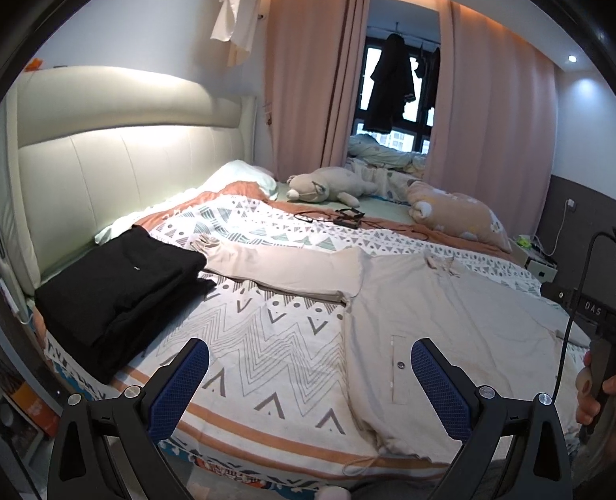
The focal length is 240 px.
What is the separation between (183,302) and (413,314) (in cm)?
49.1

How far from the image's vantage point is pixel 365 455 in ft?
0.700

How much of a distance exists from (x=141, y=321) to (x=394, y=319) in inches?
18.92

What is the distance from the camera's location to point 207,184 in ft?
3.831

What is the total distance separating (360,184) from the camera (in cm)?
151.5

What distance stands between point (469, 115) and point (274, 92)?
4.820ft

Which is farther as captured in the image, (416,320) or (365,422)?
(416,320)

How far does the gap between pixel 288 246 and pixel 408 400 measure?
0.577 m

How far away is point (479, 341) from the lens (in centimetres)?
42.1

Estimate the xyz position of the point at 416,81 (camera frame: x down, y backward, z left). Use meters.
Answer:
(-1.782, -1.887, -1.116)

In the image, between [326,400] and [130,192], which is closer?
[326,400]

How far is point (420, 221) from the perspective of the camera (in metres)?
1.196

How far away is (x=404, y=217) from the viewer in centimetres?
134.6

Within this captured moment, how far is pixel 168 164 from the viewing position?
889 millimetres

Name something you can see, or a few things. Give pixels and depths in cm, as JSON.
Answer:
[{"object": "peach pillow", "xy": [457, 216], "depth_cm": 114.1}, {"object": "bedspread", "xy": [243, 350], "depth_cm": 35.0}, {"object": "padded headboard", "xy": [125, 160], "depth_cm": 64.6}, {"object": "plush toy", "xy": [326, 188], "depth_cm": 132.8}]

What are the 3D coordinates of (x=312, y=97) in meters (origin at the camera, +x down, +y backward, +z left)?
(-1.120, -1.528, -0.034)

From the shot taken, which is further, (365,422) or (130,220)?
(130,220)

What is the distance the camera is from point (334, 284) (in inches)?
23.64
